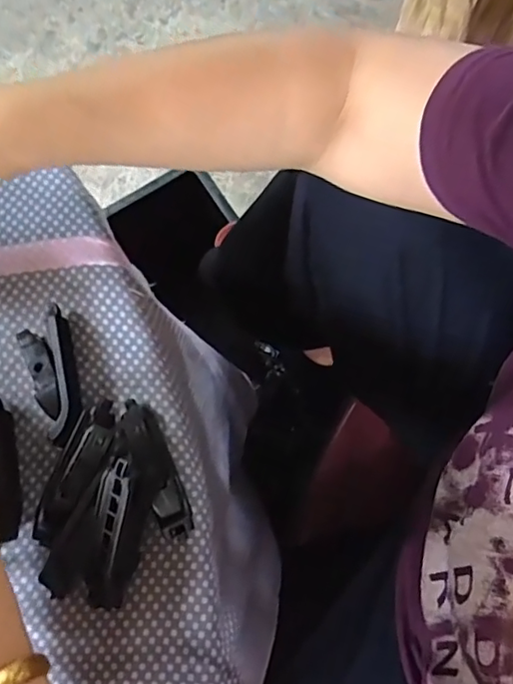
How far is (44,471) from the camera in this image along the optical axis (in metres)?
0.300

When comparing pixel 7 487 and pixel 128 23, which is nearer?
pixel 7 487

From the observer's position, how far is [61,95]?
0.285 m

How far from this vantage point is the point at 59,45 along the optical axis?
1.409 meters

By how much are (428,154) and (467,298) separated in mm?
148

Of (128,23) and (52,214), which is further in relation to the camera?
(128,23)

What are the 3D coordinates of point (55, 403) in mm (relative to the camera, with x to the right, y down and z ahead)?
(-104, 32, 296)

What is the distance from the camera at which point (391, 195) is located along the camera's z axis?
1.130ft

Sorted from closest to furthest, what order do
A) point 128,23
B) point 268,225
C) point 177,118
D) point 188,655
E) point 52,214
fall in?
point 188,655 < point 177,118 < point 52,214 < point 268,225 < point 128,23

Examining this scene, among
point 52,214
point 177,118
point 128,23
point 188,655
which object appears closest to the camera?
point 188,655

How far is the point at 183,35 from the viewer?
1.404 m

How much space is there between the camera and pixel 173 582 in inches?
11.07

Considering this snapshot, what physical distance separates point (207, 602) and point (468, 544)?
16.3cm

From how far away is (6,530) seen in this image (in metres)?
0.282

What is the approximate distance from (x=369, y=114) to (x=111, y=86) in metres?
0.135

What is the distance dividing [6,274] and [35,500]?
128 millimetres

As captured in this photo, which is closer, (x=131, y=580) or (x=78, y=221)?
(x=131, y=580)

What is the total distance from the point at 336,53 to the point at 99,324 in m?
0.192

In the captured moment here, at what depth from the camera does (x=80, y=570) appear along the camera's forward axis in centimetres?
27.6

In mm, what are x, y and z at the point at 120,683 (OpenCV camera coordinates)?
(-66, 164, 269)

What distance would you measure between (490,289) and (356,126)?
15.7cm

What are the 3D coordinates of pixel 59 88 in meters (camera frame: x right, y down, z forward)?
(-0.096, -0.123, 0.288)

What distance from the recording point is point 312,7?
1.384m
